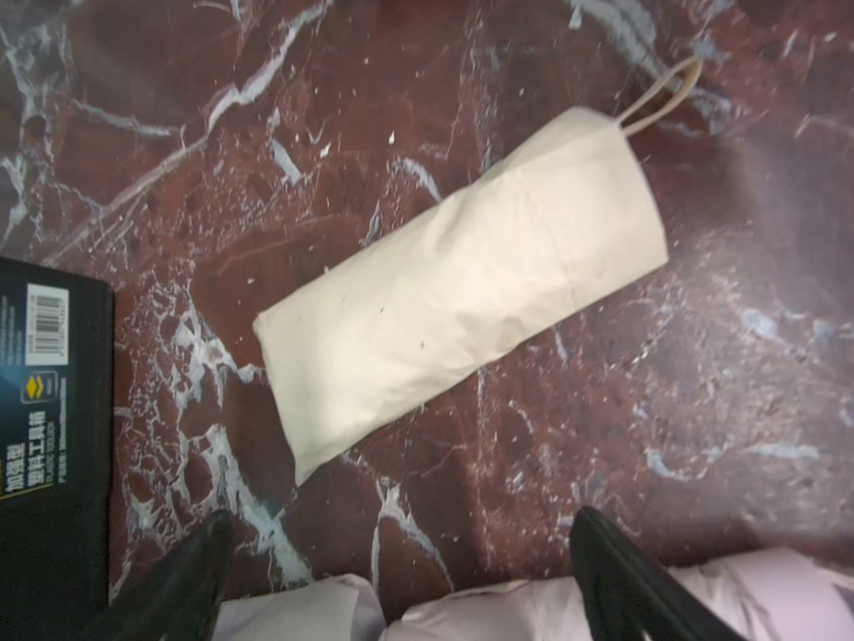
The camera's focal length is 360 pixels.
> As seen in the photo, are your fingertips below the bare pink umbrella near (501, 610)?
No.
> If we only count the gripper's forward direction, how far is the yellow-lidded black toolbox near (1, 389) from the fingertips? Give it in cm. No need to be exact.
For the fingertips to be even with the yellow-lidded black toolbox near (1, 389), the arm must advance 8 centimeters.
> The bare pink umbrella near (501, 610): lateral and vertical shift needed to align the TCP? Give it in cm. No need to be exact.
The in-plane displacement between the gripper axis and the bare pink umbrella near (501, 610) amounts to 4 centimeters to the right and 6 centimeters down.
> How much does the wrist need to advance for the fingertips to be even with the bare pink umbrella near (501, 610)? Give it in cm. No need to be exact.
In the gripper's forward direction, the gap from the tips to the bare pink umbrella near (501, 610) measures 1 centimeter.
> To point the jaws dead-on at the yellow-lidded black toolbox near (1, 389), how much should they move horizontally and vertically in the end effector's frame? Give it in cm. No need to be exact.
To line the gripper up with the yellow-lidded black toolbox near (1, 389) in its own frame, it should move 20 centimeters to the left and 2 centimeters down.
